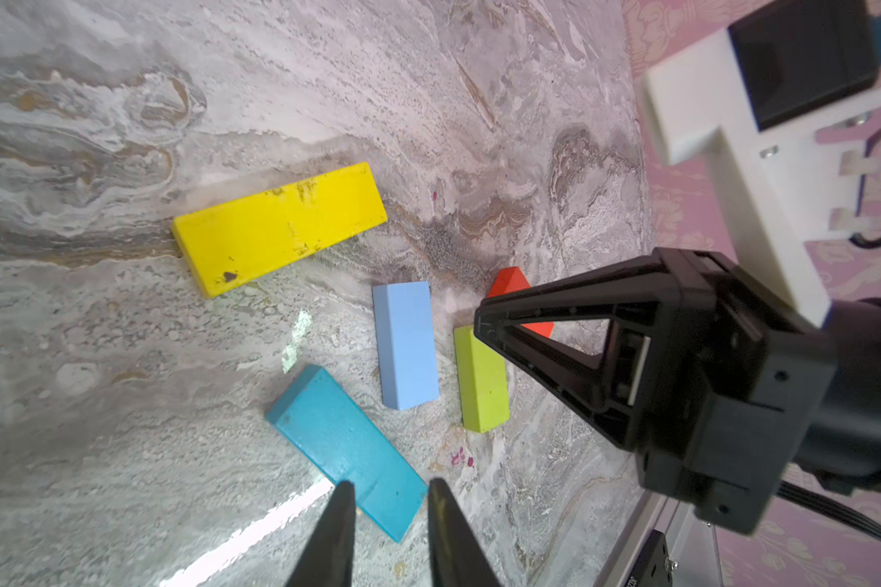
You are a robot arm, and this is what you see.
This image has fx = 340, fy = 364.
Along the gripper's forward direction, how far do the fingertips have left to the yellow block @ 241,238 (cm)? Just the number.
6.5
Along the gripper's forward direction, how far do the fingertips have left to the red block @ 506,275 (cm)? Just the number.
15.8
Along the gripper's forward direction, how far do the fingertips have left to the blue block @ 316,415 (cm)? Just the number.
4.8
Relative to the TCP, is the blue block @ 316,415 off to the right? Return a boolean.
False
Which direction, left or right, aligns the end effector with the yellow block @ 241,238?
left
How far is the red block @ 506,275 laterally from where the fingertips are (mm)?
right 79
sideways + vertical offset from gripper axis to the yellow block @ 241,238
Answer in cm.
left 5.8; up 4.8
